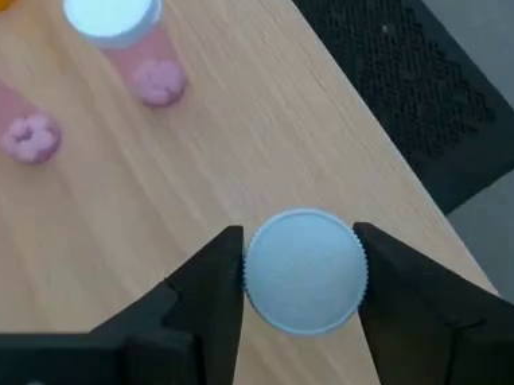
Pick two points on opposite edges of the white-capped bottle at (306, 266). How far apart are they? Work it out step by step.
Real size ≈ 2.6 cm
Edges: (306, 209), (306, 334)
Size in the image = 334 - 209 = 125 px
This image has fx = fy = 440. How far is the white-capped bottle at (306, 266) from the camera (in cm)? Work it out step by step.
Depth = focal length · real size / size in the image = 440 · 2.6 / 125 = 9.2 cm
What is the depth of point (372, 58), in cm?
63.2
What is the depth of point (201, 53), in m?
0.19
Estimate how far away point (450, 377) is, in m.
0.06
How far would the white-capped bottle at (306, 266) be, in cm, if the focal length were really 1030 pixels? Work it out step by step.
Depth = focal length · real size / size in the image = 1030 · 2.6 / 125 = 21.4 cm
